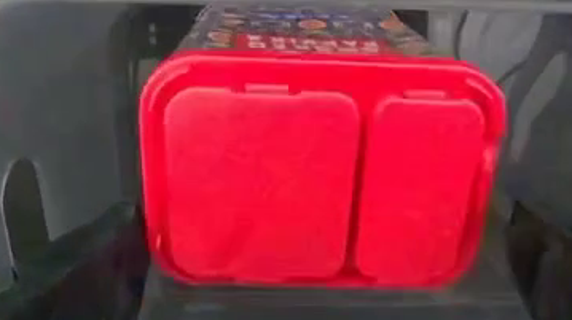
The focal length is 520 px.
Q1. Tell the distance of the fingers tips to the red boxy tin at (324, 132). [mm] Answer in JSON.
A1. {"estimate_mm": 35}

